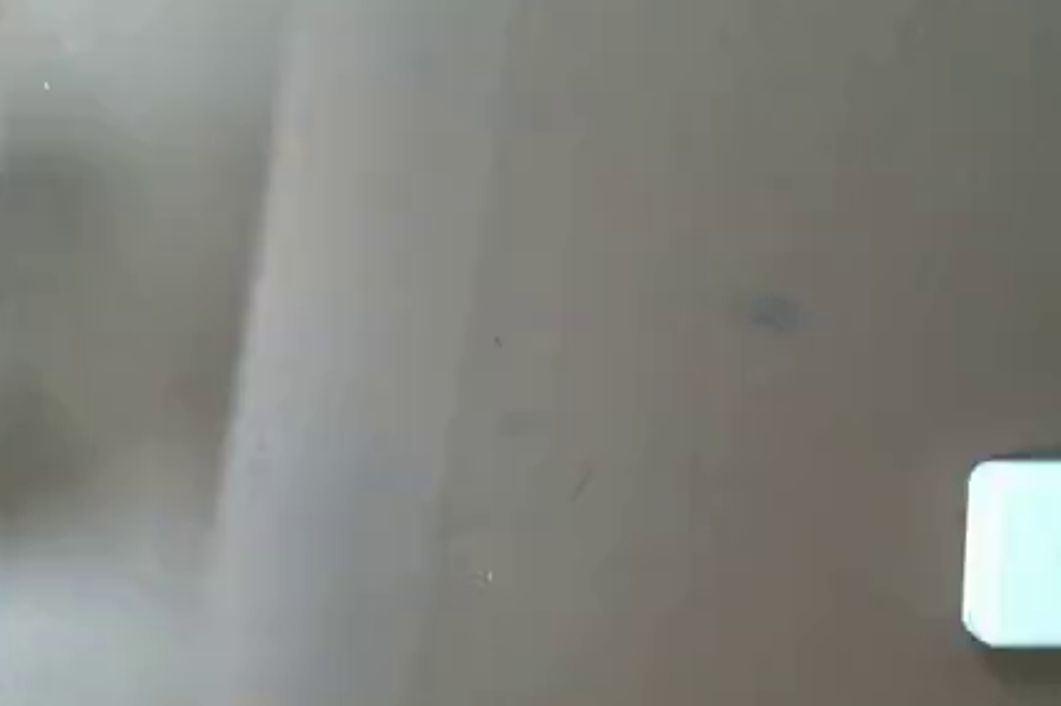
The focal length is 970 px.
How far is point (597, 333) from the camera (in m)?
0.571
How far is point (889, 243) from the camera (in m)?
0.565
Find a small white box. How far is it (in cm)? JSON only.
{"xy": [1042, 542], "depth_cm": 54.9}
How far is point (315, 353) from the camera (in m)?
0.573
